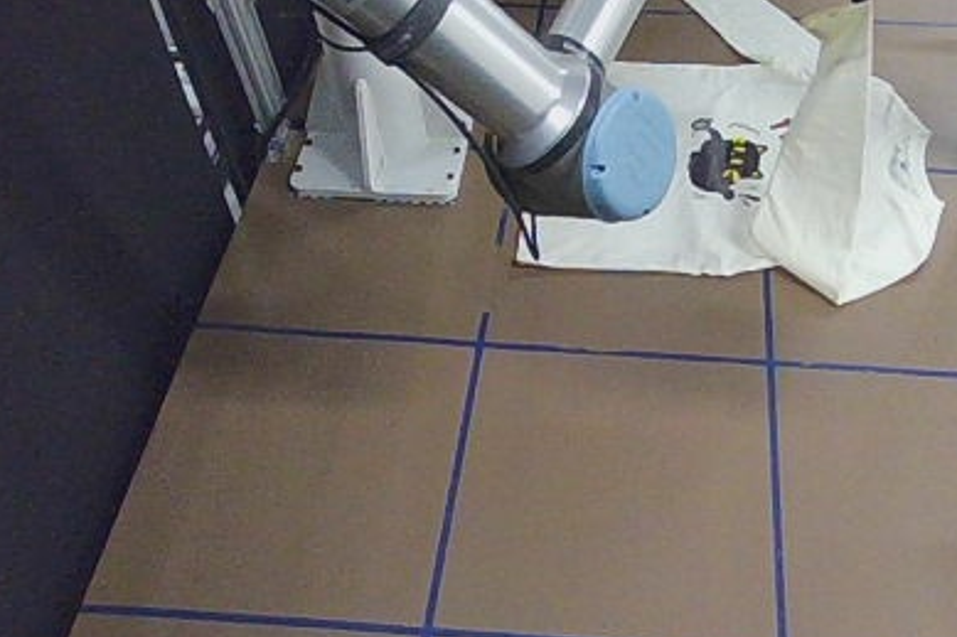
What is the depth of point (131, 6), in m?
1.126
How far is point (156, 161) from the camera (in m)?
1.215
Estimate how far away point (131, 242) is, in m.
1.178
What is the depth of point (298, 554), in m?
1.073
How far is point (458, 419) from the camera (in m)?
1.184
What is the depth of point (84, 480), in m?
1.107
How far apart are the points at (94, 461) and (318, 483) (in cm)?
28.1
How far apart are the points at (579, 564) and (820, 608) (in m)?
0.281
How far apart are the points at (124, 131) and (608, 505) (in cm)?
75.9
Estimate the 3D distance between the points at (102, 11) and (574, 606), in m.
0.886
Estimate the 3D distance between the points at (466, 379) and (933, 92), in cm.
96.6
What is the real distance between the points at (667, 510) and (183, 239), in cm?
80.4
